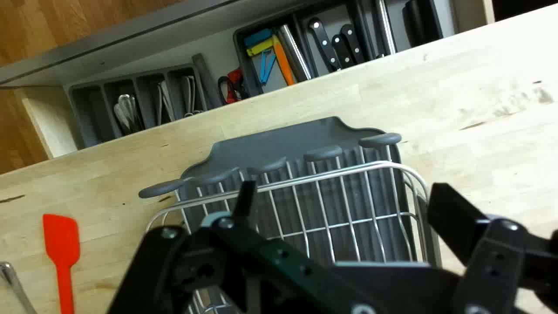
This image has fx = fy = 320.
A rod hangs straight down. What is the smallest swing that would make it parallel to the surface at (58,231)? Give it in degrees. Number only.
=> 89
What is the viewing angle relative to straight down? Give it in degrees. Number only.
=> 14
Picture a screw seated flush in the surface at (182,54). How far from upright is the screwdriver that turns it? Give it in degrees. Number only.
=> 11
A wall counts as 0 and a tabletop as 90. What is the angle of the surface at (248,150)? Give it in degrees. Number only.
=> 40
